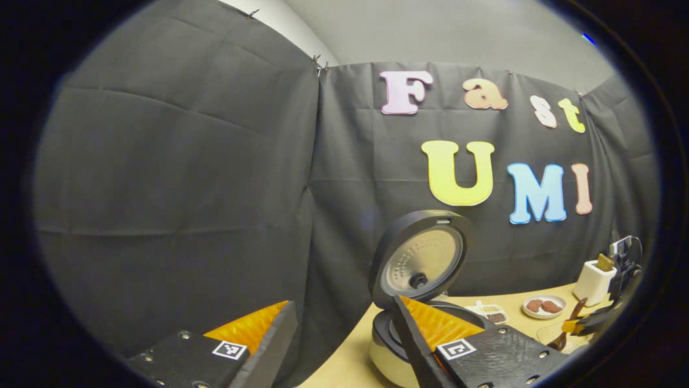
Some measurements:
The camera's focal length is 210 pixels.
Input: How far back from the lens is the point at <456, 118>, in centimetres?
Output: Roughly 87.8cm.
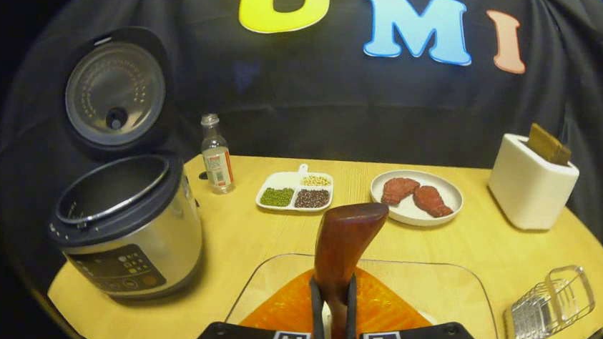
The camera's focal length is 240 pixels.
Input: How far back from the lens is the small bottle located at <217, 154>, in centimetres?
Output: Roughly 48.6cm.
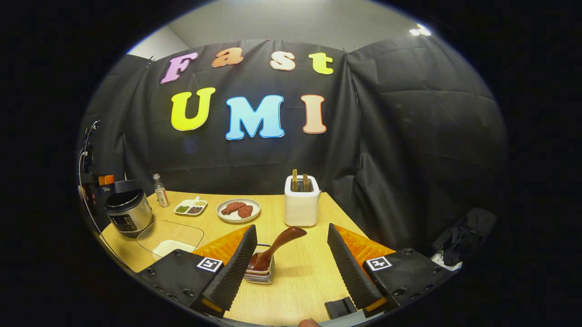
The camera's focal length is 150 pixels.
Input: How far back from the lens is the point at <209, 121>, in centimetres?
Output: Roughly 78.5cm.
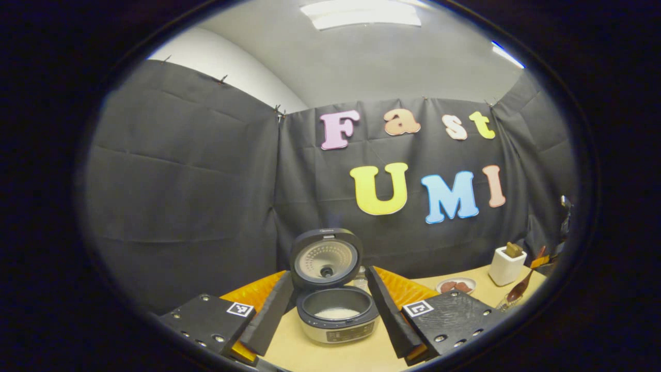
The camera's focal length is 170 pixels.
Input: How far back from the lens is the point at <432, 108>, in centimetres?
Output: Roughly 95.7cm.
